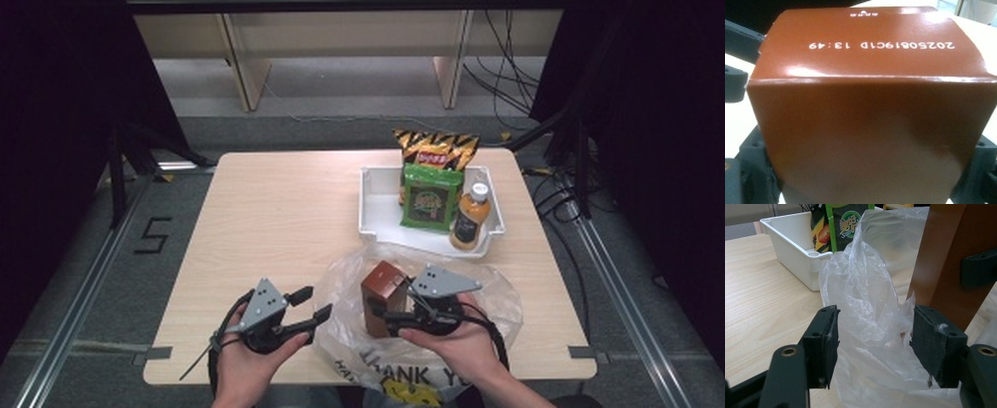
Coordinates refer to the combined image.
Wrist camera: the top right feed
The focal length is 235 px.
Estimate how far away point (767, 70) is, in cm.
5.5
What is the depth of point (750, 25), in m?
1.218
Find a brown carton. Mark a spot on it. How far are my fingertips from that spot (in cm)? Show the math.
Where the fingertips would meet: pixel (854, 120), depth ~ 11.2 cm
Brown carton: pixel (872, 133), depth ~ 6.1 cm
Forward = object depth - fingertip depth = 6.1 - 11.2 = -5.1 cm
Right of the fingertips ~ 0.1 cm
Down from the fingertips ~ 0.1 cm
Straight-line distance = sqrt(forward**2 + right**2 + down**2) = sqrt((-5.1)**2 + 0.1**2 + 0.1**2) = 5.1 cm
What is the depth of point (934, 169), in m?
0.071
